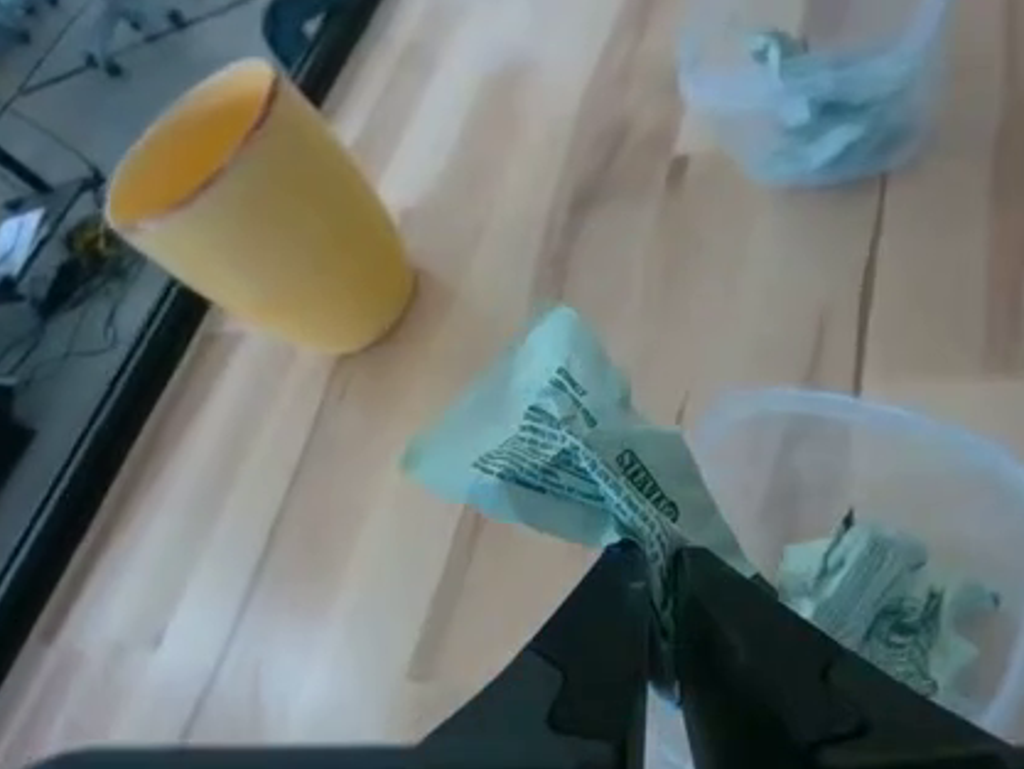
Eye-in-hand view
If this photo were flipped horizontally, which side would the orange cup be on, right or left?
right
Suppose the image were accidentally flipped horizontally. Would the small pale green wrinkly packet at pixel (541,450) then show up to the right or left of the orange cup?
left
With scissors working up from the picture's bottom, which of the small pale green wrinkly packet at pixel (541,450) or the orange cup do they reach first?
the small pale green wrinkly packet
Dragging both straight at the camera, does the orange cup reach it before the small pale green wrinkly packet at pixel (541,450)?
no
